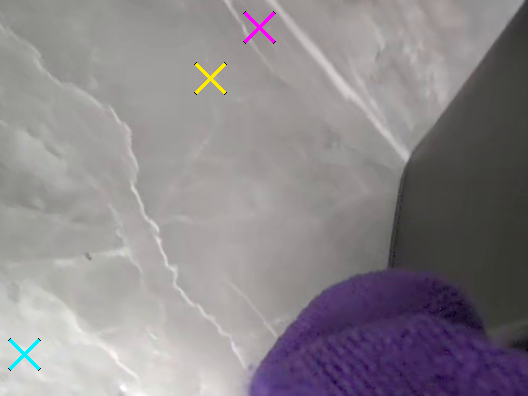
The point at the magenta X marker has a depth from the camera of 27.0 cm.
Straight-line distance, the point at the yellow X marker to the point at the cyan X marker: 13.6 cm.
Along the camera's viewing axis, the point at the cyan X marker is 22.6 cm out.
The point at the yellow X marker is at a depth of 26.2 cm.
